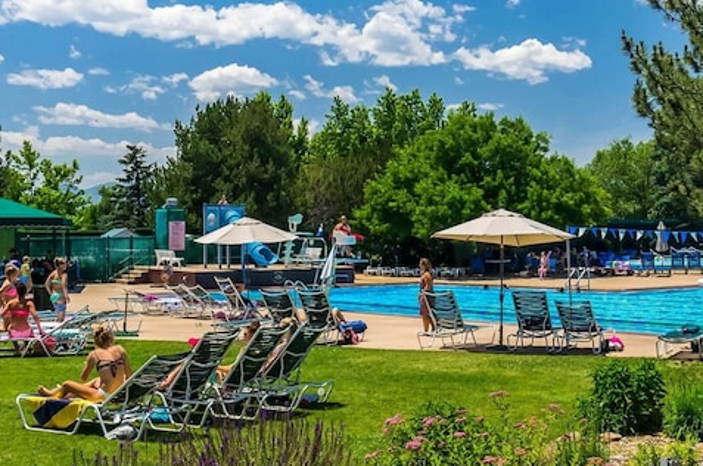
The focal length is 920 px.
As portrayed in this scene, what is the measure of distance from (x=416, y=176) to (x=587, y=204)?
25.3 ft

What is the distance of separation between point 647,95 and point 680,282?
84.8 feet

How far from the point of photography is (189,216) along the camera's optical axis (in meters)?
49.2

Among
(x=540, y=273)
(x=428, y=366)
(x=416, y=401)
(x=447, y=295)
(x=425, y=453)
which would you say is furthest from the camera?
(x=540, y=273)

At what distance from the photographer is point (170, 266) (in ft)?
108

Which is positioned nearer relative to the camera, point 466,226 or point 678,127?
point 678,127

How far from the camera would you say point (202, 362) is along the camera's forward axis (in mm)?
9032

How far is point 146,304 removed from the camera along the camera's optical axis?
22.7 m

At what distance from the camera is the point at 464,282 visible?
119 feet

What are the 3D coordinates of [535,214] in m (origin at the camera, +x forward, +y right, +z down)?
(38.99, 7.81, -0.78)

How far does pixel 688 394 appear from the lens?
7858mm

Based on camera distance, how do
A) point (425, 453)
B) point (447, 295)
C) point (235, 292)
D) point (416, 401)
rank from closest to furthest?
point (425, 453) → point (416, 401) → point (447, 295) → point (235, 292)

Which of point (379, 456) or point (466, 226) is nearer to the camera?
point (379, 456)

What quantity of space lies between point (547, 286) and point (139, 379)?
26.7 meters

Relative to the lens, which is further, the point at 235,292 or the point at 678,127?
the point at 235,292

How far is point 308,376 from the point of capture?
1227 centimetres

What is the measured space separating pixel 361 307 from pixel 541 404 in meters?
16.8

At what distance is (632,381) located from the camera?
7.94 m

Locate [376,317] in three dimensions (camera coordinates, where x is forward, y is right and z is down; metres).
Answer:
(21.33, 0.58, 1.97)

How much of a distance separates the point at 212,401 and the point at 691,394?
4297 mm

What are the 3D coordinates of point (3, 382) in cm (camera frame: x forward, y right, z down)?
(1168, -443, 190)

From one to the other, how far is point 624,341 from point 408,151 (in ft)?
91.6

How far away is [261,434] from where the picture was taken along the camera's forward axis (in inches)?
229
